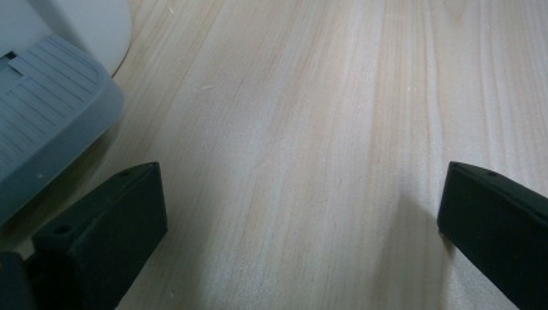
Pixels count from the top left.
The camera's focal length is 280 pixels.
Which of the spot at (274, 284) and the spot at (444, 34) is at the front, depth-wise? the spot at (274, 284)
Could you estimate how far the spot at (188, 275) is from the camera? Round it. approx. 9 cm
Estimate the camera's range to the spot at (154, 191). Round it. approx. 8 cm
